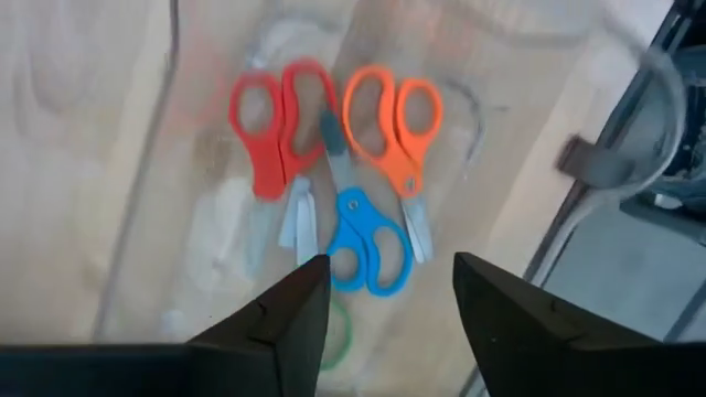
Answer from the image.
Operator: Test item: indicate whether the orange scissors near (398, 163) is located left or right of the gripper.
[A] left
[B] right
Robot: B
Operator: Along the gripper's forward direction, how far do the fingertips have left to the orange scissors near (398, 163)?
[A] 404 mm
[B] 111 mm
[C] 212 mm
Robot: B
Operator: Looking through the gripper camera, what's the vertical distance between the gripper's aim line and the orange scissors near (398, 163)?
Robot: up by 4 mm
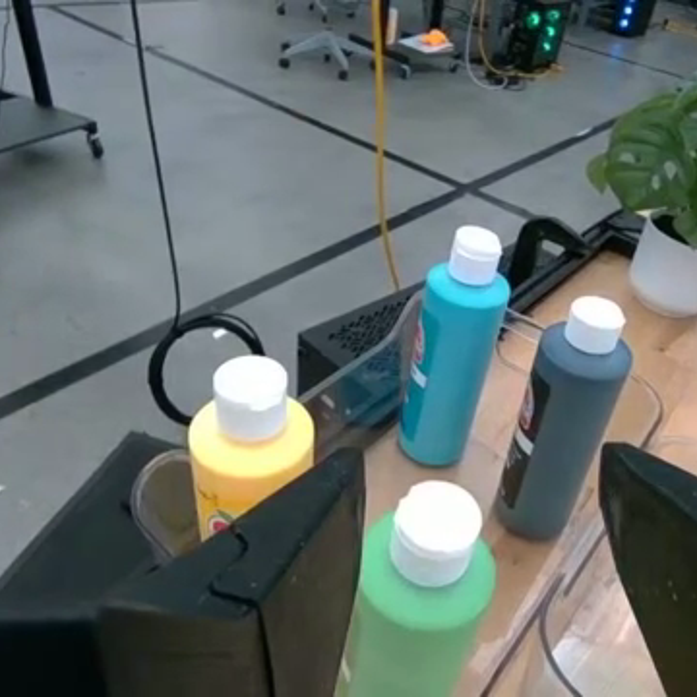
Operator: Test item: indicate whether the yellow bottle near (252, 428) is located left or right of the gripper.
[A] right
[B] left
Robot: B
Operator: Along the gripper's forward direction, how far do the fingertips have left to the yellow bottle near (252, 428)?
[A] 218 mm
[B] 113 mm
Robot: B
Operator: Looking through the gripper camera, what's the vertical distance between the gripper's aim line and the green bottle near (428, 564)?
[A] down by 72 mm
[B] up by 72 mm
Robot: A
